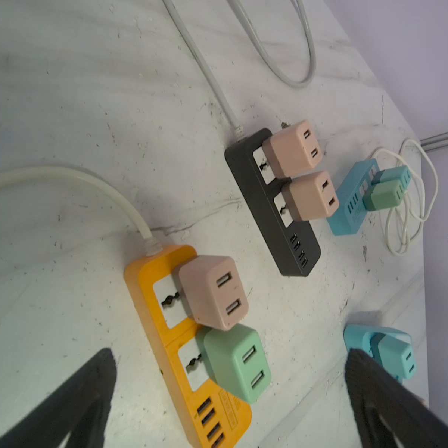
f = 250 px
Quick one: in the image, is the green plug @ 237,363 down or up from the pink plug @ 214,290?
Options: up | down
down
To end up at the green plug @ 237,363, should the orange socket strip be nudged left or right?
Options: left | right
right
So in this frame, is the gripper off to the left or the right of the pink plug @ 214,290?
Options: left | right
right
